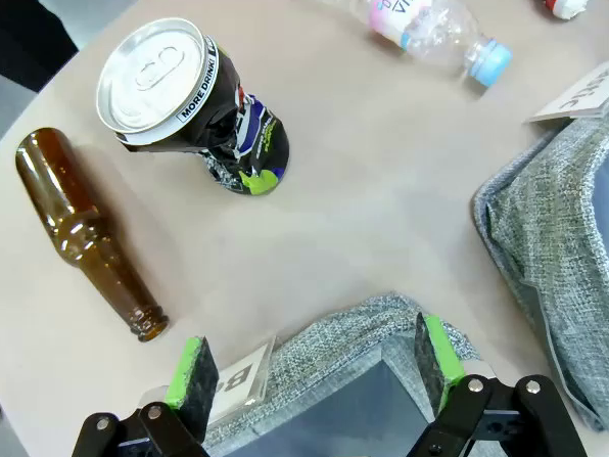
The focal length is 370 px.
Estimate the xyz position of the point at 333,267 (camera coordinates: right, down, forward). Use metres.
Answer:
(0.019, 0.026, 0.243)

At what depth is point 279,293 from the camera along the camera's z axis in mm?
245

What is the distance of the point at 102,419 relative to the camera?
8.4cm

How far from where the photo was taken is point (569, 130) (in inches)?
6.80

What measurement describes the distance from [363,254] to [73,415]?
289 mm

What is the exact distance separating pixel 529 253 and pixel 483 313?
6.8 cm

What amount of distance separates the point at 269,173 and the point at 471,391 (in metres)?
0.181

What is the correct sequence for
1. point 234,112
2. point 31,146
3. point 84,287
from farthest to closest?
point 84,287 > point 31,146 > point 234,112

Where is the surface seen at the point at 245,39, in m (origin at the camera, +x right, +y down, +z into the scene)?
(-0.047, -0.155, 0.273)

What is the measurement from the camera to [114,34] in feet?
0.974

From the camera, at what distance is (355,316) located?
20.5 cm

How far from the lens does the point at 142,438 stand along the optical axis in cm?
8.4

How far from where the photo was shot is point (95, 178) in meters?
0.277

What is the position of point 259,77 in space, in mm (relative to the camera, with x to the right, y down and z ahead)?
(-35, -116, 267)

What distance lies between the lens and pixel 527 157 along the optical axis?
23.0 cm

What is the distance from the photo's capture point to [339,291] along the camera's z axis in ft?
0.788

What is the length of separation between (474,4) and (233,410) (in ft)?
1.128

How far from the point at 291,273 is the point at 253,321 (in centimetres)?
4.2

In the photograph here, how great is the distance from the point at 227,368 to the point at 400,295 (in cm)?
12.6

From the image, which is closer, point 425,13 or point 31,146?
point 425,13

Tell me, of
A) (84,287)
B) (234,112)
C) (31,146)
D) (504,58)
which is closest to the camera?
(234,112)

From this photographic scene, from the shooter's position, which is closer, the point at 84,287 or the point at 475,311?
the point at 475,311

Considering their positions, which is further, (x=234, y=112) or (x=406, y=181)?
(x=406, y=181)
